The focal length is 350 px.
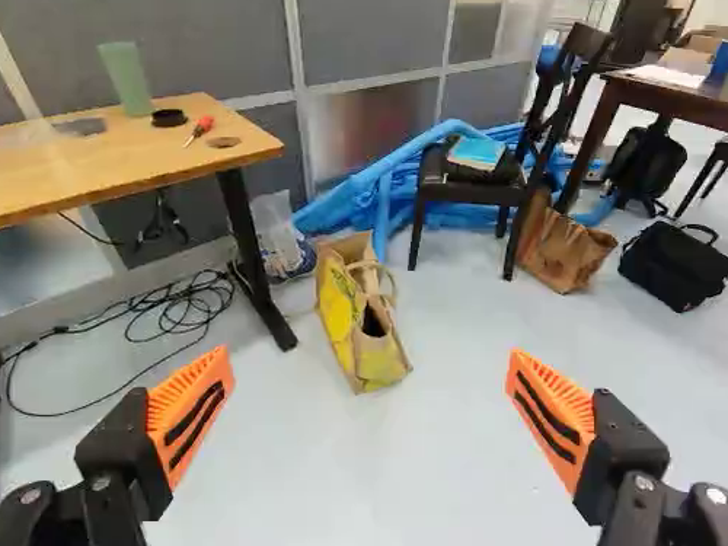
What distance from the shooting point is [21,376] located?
1.17 m

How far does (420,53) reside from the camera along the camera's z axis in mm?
1721

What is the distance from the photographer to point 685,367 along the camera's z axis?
1173 millimetres

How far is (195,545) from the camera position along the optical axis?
2.609 feet

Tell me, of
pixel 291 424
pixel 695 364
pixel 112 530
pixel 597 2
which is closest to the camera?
pixel 112 530

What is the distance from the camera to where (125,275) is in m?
1.40

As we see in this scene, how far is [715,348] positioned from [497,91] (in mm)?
1788

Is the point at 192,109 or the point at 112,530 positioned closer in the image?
the point at 112,530

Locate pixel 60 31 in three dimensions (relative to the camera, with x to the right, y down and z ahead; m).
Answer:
(-0.868, -0.691, 0.992)

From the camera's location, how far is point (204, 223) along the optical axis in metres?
1.49

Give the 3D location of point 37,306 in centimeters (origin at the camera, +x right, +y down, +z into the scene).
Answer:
(-120.2, 12.3, 126.8)

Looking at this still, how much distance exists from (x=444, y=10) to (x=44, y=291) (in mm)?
2080

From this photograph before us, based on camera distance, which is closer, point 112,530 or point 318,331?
point 112,530

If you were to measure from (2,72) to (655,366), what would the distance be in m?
2.22

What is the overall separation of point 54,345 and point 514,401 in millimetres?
1660

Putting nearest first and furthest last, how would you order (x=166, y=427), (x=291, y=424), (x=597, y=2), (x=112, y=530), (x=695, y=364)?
(x=112, y=530) → (x=166, y=427) → (x=291, y=424) → (x=695, y=364) → (x=597, y=2)

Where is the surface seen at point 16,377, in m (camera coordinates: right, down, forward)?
(-1.189, 0.359, 1.164)

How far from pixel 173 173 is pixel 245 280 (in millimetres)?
819

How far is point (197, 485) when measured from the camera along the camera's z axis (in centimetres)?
89.9

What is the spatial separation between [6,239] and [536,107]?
1978 mm

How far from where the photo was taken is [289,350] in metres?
1.25

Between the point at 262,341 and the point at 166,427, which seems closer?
the point at 166,427

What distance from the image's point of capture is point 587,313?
4.537 feet
